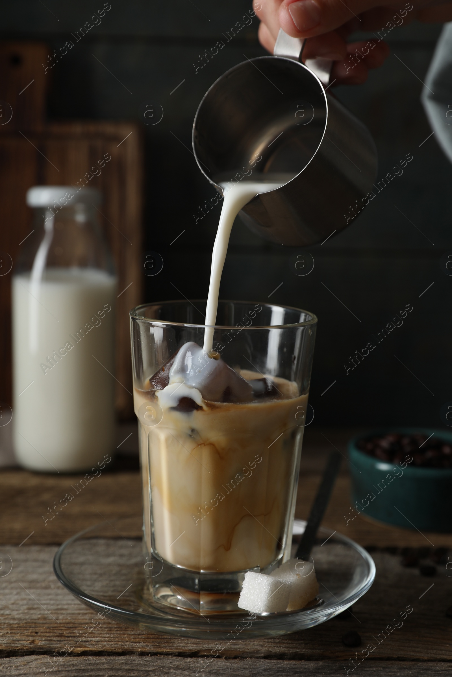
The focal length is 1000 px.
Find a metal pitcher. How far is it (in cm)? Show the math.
Position in the image: (286, 145)
Opposite edges: (237, 66), (341, 230)
Size in pixels = √((341 − 237)² + (230 − 66)²) = 194 px
Real size ≈ 9.3 cm
Distance from the camera = focal length × real size ÷ size in pixels = 1000 × 9.3 ÷ 194 = 47.9 cm
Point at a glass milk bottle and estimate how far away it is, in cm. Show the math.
Position in the image: (63, 334)
Opposite edges: (63, 470), (65, 186)
Size in pixels = √((65 − 63)² + (470 − 186)²) = 284 px
Real size ≈ 17.6 cm
Distance from the camera = focal length × real size ÷ size in pixels = 1000 × 17.6 ÷ 284 = 62.0 cm
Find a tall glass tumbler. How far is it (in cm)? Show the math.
Position in the image: (219, 449)
Opposite edges: (200, 612), (238, 303)
Size in pixels = √((238 − 200)² + (612 − 303)²) = 311 px
Real size ≈ 13.5 cm
Distance from the camera = focal length × real size ÷ size in pixels = 1000 × 13.5 ÷ 311 = 43.4 cm
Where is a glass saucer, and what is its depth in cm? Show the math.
Position in the image: (135, 605)
Opposite edges: (56, 575), (365, 591)
Size in pixels = √((365 − 56)² + (591 − 575)²) = 309 px
Real size ≈ 13.7 cm
Distance from the camera = focal length × real size ÷ size in pixels = 1000 × 13.7 ÷ 309 = 44.3 cm
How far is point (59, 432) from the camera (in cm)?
61.6
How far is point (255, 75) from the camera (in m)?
0.480
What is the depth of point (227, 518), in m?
0.432
